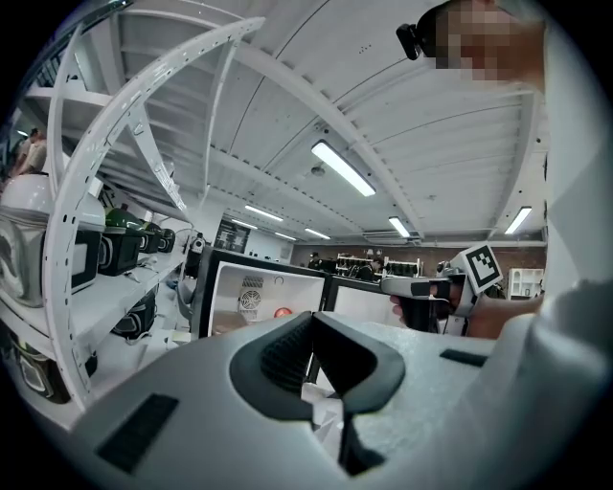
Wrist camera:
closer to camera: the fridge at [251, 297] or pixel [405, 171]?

the fridge at [251, 297]

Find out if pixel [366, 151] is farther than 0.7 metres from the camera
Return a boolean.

true

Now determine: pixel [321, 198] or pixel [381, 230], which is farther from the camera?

pixel [381, 230]

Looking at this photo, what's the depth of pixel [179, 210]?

0.72 metres

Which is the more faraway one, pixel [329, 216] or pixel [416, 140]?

pixel [329, 216]

